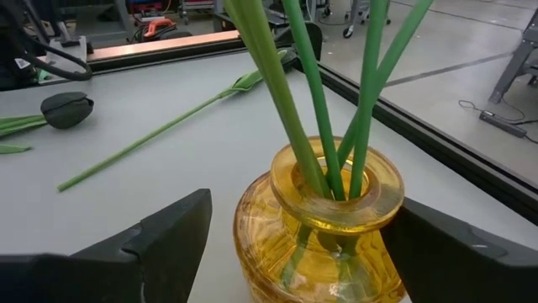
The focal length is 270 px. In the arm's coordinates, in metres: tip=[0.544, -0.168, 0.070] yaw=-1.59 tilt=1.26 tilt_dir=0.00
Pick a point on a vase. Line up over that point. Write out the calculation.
Vase: pixel (319, 227)
Spot straight below the gripper: (296, 199)
Error right in the picture ~ 0.005 m
Error up in the picture ~ -0.022 m
Picture right, in the arm's axes = (cos(yaw), sin(yaw)) = (cos(-1.59), sin(-1.59)) = (-0.019, -1.000)
Picture up, in the arm's axes = (-sin(yaw), cos(yaw)) = (1.000, -0.019)
Move = error right * picture right + error up * picture up = 0.005 * (-0.019, -1.000) + (-0.022) * (1.000, -0.019) = (-0.022, -0.005) m
Goal = tip + move = (0.544, -0.168) + (-0.022, -0.005) = (0.522, -0.173) m
Distance to move = sqrt((-0.022)**2 + (-0.005)**2) = 0.023 m
Lined up to begin with (within 0.02 m)? 0.023 >= 0.02, so no
